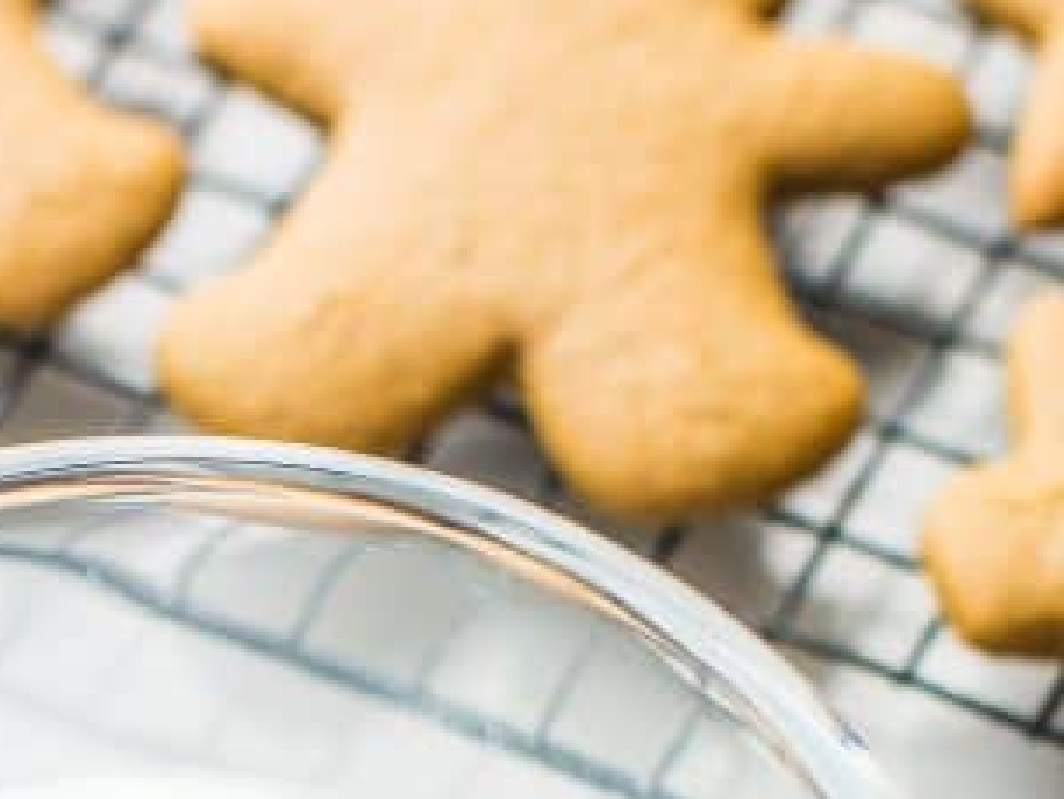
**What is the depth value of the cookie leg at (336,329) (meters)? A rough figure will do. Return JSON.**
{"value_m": 0.53}

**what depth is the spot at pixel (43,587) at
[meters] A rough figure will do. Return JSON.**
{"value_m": 0.52}

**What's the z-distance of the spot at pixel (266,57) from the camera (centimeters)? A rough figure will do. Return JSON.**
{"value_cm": 55}

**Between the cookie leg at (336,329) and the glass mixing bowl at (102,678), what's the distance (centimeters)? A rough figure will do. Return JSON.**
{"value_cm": 4}

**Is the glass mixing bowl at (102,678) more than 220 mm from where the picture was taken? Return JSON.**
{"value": true}

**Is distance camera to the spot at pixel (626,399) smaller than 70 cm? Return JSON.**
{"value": true}

